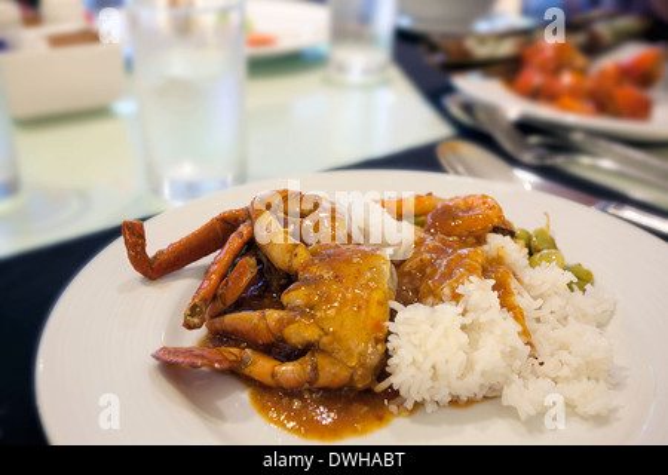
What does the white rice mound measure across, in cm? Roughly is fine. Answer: 9 cm.
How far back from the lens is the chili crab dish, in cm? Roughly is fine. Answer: 42 cm.
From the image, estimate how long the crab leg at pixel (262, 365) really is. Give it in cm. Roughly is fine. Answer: 8 cm.
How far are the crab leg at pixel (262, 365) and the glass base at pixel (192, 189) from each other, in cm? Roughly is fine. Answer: 24 cm.
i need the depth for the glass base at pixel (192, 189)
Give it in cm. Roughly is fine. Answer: 62 cm.
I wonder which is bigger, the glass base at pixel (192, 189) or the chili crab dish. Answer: The chili crab dish.
